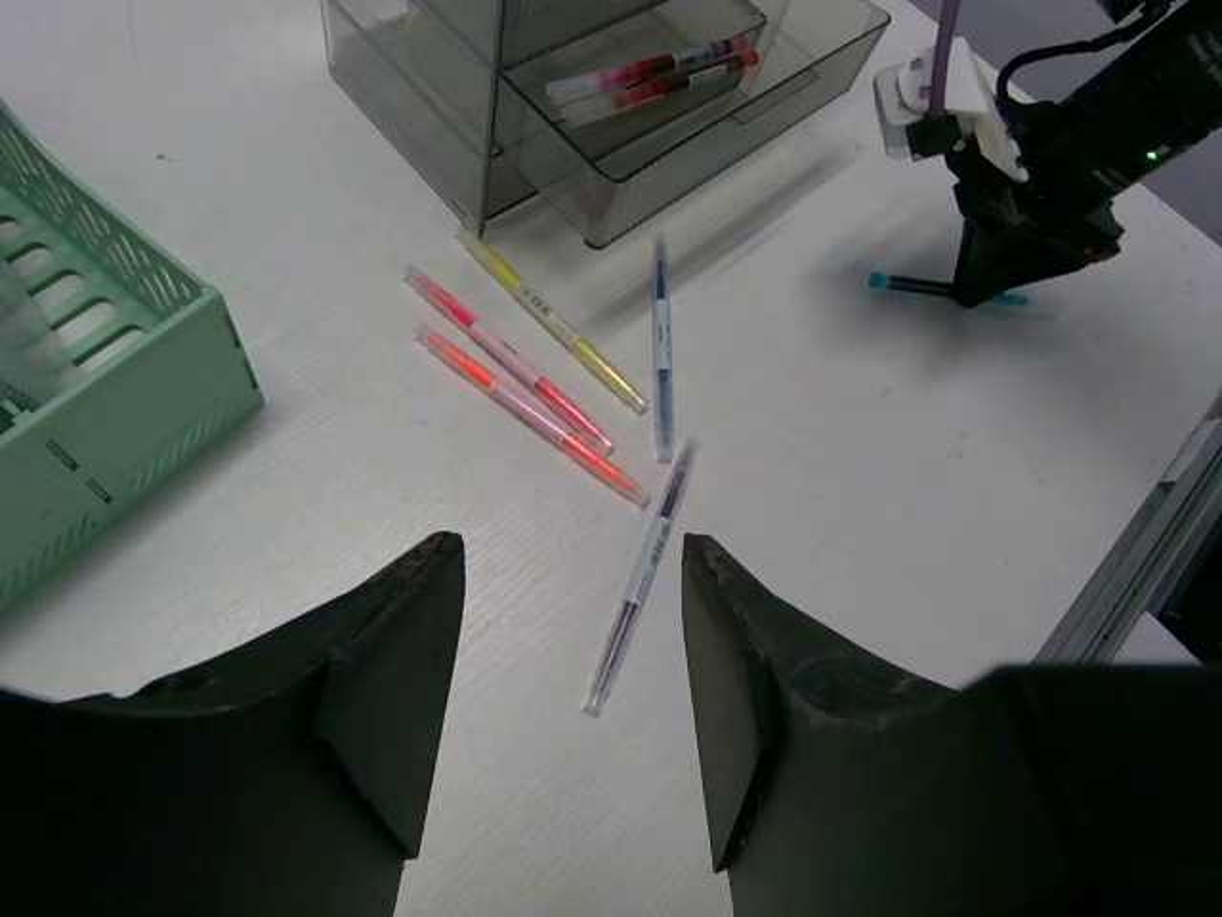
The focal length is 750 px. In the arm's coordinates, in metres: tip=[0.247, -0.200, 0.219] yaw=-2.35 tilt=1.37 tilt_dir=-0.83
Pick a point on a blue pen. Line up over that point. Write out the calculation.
Blue pen: pixel (663, 392)
Spot straight below the gripper: (486, 716)
Offset right in the image: about 0.086 m
Offset up in the image: about 0.176 m
Image right, in the arm's axes = (cos(yaw), sin(yaw)) = (cos(-2.35), sin(-2.35)) = (-0.703, -0.711)
Image up, in the arm's axes = (-sin(yaw), cos(yaw)) = (0.711, -0.703)
Move = offset right * image right + offset up * image up = 0.086 * (-0.703, -0.711) + 0.176 * (0.711, -0.703) = (0.065, -0.185) m
New position = tip + move = (0.247, -0.200) + (0.065, -0.185) = (0.312, -0.385) m
Distance to move = sqrt(0.065^2 + (-0.185)^2) = 0.196 m
Lined up before moving (within 0.02 m)? 0.196 >= 0.02, so no
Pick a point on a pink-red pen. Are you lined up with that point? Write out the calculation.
Pink-red pen: pixel (440, 297)
Spot straight below the gripper: (486, 716)
Offset right in the image: about -0.042 m
Offset up in the image: about 0.222 m
Image right, in the arm's axes = (cos(yaw), sin(yaw)) = (cos(-2.35), sin(-2.35)) = (-0.703, -0.711)
Image up, in the arm's axes = (-sin(yaw), cos(yaw)) = (0.711, -0.703)
Move = offset right * image right + offset up * image up = -0.042 * (-0.703, -0.711) + 0.222 * (0.711, -0.703) = (0.187, -0.126) m
New position = tip + move = (0.247, -0.200) + (0.187, -0.126) = (0.434, -0.326) m
Distance to move = sqrt(0.187^2 + (-0.126)^2) = 0.225 m
Lined up (within 0.02 m)? 0.225 >= 0.02, so no
